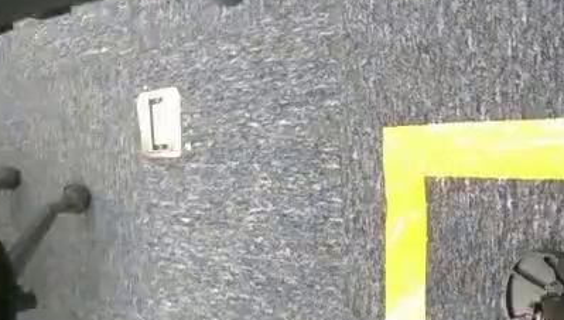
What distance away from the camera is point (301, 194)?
0.85 m

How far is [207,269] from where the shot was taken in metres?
1.00

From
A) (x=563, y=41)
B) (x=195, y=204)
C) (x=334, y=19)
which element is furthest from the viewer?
(x=195, y=204)

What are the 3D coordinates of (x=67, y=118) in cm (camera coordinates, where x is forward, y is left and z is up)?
(131.6, 44.3, 8.5)

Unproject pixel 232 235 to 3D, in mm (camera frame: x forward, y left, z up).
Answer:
(955, 75, -119)

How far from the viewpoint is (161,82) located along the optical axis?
107.7 centimetres

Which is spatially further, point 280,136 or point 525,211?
point 280,136

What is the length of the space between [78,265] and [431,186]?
870mm

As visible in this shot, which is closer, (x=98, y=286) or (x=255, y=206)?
(x=255, y=206)

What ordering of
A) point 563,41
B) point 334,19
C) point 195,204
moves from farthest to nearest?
point 195,204, point 334,19, point 563,41

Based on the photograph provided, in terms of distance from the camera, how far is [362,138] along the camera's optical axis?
768 mm

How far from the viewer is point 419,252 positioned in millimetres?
709

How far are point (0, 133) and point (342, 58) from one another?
3.545 feet

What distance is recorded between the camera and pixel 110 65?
3.920 ft

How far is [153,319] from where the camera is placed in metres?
1.11

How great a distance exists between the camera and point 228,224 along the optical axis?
0.96 m

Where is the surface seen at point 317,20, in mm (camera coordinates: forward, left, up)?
(819, -49, 185)

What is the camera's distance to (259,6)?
89.8cm

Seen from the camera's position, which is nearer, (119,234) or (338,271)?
(338,271)

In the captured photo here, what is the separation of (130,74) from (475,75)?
696 mm

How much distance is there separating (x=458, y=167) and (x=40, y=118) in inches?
40.79

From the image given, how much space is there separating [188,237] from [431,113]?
1.667 ft

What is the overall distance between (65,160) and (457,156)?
0.92 meters
